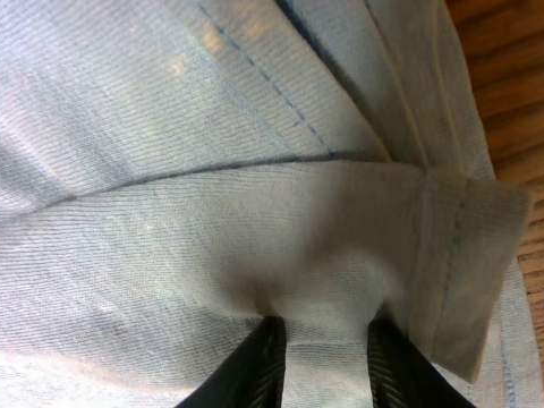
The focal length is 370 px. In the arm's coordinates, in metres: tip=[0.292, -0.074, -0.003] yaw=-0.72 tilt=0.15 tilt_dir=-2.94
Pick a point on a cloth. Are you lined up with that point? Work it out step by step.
Cloth: at (229, 169)
Spot straight below the gripper: (324, 337)
Error right in the image ≈ -0.019 m
Error up in the image ≈ 0.046 m
Image right, in the arm's axes = (cos(yaw), sin(yaw)) = (cos(-0.72), sin(-0.72)) = (0.752, -0.659)
Image up, in the arm's axes = (-sin(yaw), cos(yaw)) = (0.659, 0.752)
Move = error right · image right + error up · image up = -0.019 · (0.752, -0.659) + 0.046 · (0.659, 0.752) = (0.016, 0.047) m
New position = tip + move = (0.292, -0.074) + (0.016, 0.047) = (0.308, -0.027) m
Distance to move = √(0.016² + 0.047²) = 0.050 m
Lined up (within 0.02 m)? 0.050 ≥ 0.02, so no
